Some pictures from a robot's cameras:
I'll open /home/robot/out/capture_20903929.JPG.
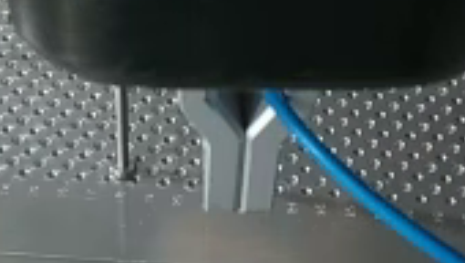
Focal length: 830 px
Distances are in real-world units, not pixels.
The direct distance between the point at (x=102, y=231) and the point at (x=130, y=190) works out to 0.04 m.
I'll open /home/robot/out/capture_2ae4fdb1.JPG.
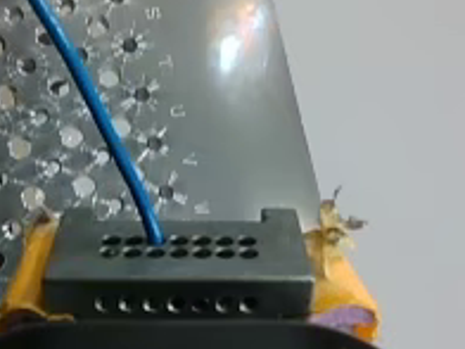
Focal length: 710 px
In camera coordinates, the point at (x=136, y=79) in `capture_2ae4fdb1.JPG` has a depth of 0.28 m.
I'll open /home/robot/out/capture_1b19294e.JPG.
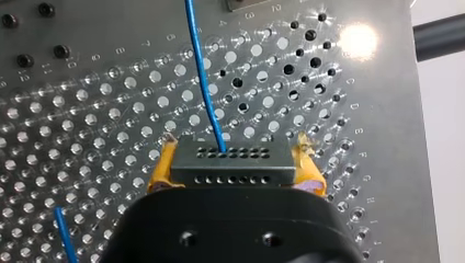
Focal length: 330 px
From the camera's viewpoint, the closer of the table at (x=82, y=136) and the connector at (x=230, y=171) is the connector.
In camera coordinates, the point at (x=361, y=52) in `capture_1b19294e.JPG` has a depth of 0.24 m.
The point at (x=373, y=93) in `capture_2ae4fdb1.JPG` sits 0.31 m from the camera.
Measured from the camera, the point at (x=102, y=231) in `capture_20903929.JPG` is 0.55 m away.
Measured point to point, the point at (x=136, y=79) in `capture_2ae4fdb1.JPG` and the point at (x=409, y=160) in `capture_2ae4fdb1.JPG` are 0.12 m apart.
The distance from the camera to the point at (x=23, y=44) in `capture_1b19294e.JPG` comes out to 0.25 m.
